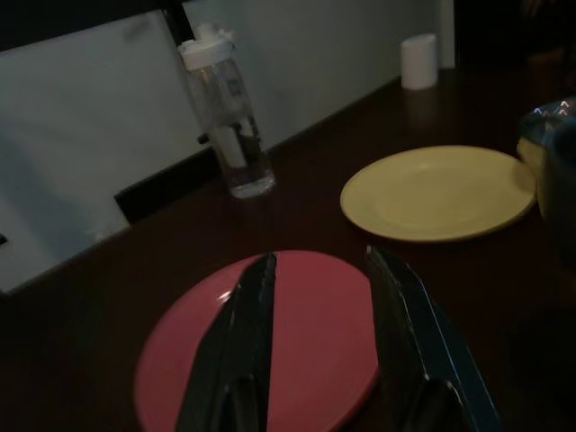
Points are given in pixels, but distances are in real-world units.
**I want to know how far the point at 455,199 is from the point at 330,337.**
0.222 meters

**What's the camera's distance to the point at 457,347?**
0.069 meters

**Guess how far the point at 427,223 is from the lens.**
0.377 meters

